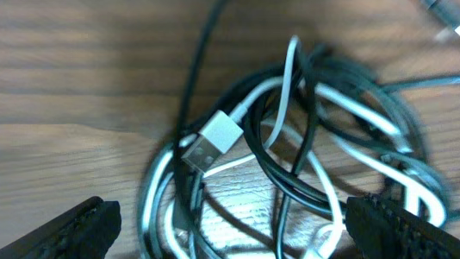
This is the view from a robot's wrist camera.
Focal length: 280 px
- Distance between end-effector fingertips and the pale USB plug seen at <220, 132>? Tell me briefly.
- Right now, the pale USB plug seen at <220, 132> is 4.2cm from the gripper tips.
